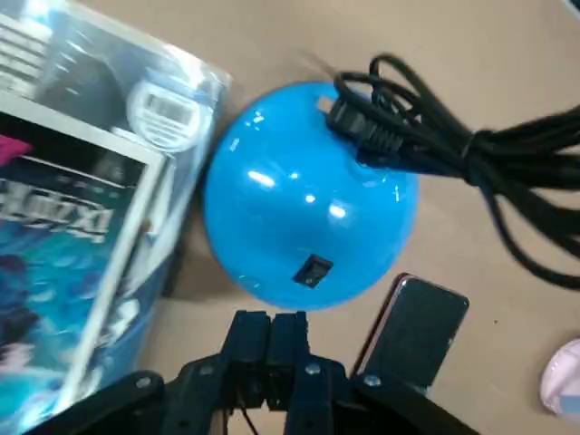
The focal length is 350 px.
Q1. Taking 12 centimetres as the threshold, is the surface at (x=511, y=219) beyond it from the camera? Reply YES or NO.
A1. YES

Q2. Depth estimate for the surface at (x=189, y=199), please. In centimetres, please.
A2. 19.0 centimetres

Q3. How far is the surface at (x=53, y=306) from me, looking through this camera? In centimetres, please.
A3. 16.9 centimetres

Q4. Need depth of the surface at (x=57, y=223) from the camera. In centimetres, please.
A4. 15.9 centimetres

